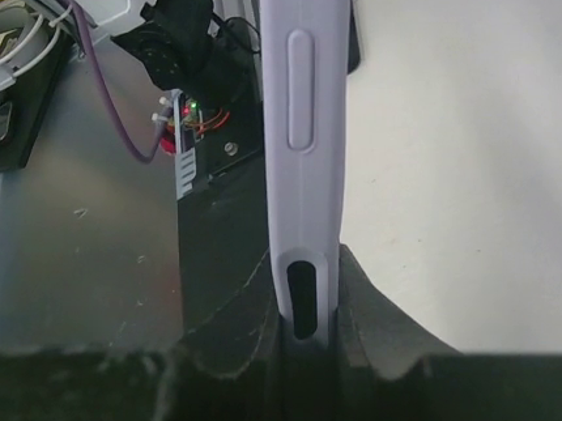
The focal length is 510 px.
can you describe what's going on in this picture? a long pale object with rounded edges sticks up through the middle of the view, with dark gripper parts around its lower end. behind it there's a plain light surface on the right and a shiny grey one on the left. some black robot-looking hardware with wires sits toward the upper left.
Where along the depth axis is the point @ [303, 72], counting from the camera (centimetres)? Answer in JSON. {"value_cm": 7.1}
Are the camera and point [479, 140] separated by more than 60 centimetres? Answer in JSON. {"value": false}
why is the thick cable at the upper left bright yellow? it's not yellow, it's purple
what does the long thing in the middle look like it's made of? it looks like smooth, hard plastic.
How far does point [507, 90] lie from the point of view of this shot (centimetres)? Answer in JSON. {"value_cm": 38.3}
